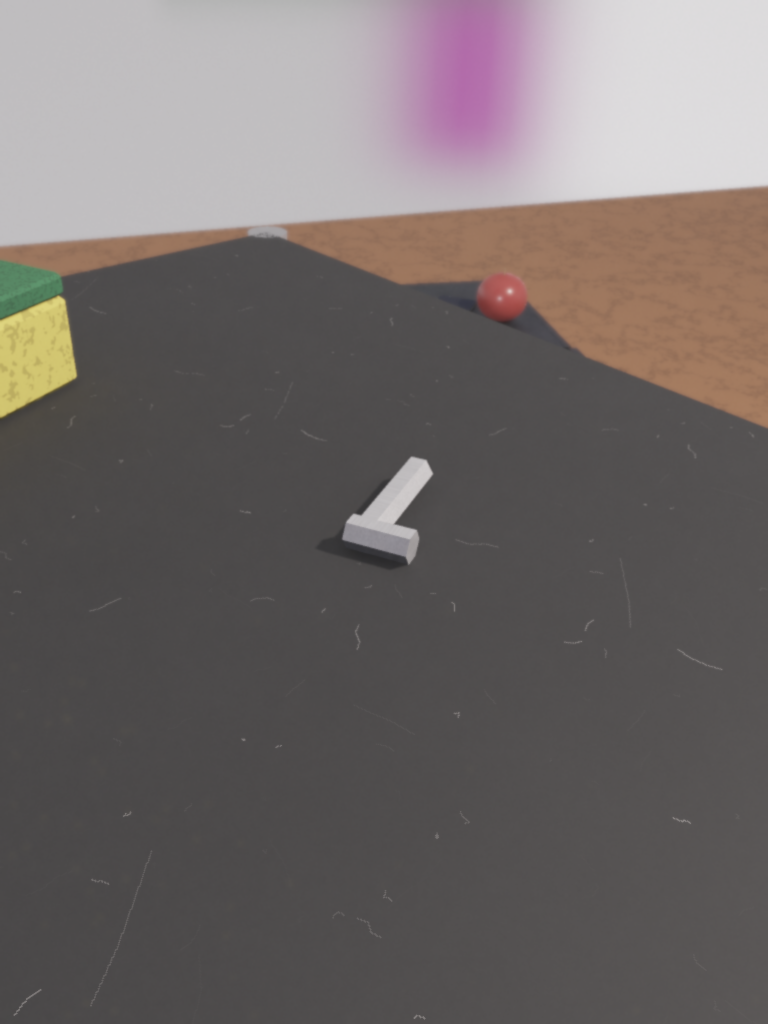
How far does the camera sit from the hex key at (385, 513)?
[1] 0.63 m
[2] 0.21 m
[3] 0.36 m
2

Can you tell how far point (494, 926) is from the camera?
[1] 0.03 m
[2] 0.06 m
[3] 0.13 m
3

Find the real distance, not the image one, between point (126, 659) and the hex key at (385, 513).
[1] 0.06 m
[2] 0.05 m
1

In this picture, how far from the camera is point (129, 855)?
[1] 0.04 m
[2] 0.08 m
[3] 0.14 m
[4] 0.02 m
3

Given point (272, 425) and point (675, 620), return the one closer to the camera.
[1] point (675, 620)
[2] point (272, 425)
1

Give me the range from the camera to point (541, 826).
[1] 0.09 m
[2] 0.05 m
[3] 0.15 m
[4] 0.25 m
3

